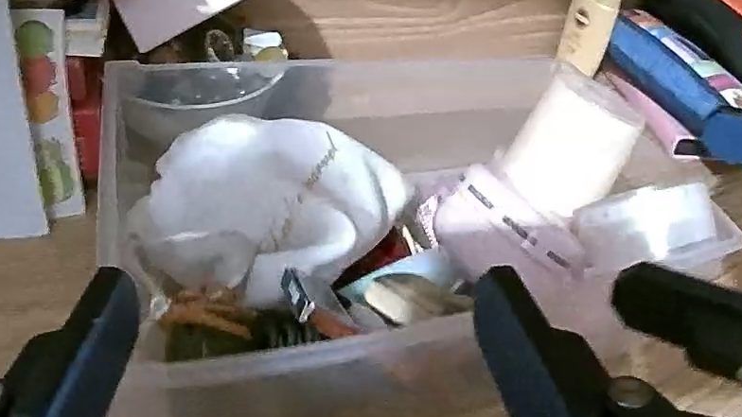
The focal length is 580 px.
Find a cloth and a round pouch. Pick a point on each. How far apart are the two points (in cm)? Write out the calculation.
Cloth: at (271, 197), depth ≈ 20.7 cm
Round pouch: at (734, 26), depth ≈ 35.6 cm
Gap in the image plane ≈ 35.8 cm
Depth gap = 35.6 - 20.7 = 14.9 cm
Straight-line distance = √(gap in the image plane² + depth gap²) = √(35.8² + 14.9²) = 38.8 cm
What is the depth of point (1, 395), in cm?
6.8
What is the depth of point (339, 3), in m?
0.39
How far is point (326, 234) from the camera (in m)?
0.20
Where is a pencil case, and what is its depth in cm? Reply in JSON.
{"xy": [678, 64], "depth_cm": 37.3}
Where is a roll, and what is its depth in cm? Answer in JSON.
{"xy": [574, 140], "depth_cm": 24.4}
